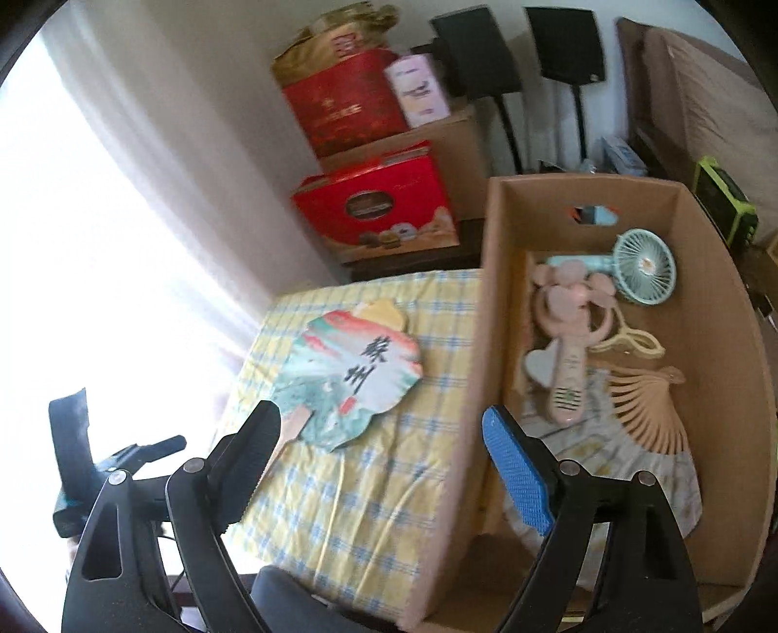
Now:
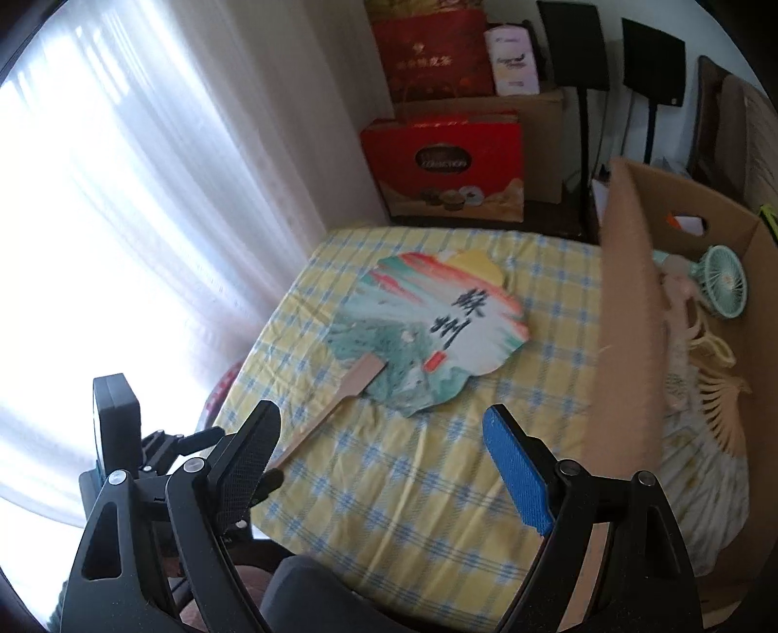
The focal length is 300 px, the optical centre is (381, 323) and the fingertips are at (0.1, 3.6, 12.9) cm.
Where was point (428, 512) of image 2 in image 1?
[350, 525]
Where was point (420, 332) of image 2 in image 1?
[336, 382]
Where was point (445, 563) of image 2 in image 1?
[368, 565]
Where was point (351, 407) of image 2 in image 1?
[293, 449]
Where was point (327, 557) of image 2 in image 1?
[287, 564]
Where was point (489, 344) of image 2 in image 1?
[389, 385]
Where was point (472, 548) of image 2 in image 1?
[387, 552]
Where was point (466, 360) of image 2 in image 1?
[370, 401]
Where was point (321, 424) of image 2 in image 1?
[274, 463]
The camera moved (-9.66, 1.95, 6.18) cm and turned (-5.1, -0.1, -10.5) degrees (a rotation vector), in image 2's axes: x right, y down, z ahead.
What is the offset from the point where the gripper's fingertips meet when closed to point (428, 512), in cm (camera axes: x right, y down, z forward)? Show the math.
In image 1: (350, 525)
Lens distortion: too large to triangulate
Depth by eye ≈ 19.2 cm
Right of the camera ≈ 3.6 cm
Down from the camera ≈ 14.3 cm
From the fingertips = (right, down, depth) − fingertips = (3.6, 14.3, 19.2) − (0.1, 3.6, 12.9) = (3.5, 10.7, 6.3) cm
Between the fingers? no
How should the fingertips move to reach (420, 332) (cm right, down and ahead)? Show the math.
In image 1: (336, 382)
Lens distortion: small
Corrected for the turn = (336, 382) rotated by (5.1, 0.1, 10.5) degrees = (330, 346)
Disparity in x = 330 − 420 = -90 px
Pixels from centre = 330 − 381 = -51 px
Depth = (focal length × move right − pixels from centre × move ahead) ÷ disparity = (300 × (-9.66) − (-51) × 6.18) ÷ (-90) = (-2898 − (-315.18)) ÷ (-90) = -2582.82 ÷ (-90) = 28.7 cm
Right of the camera = (x − centre x) × depth ÷ focal length = (420 − 381) × 28.7 ÷ 300 = 3.7 cm
Down from the camera = (y − centre y) × depth ÷ focal length = (332 − 323) × 28.7 ÷ 300 = 0.9 cm
From the fingertips = (right, down, depth) − fingertips = (3.7, 0.9, 28.7) − (0.1, 3.6, 12.9) = (3.6, -2.7, 15.8) cm
Between the fingers? no
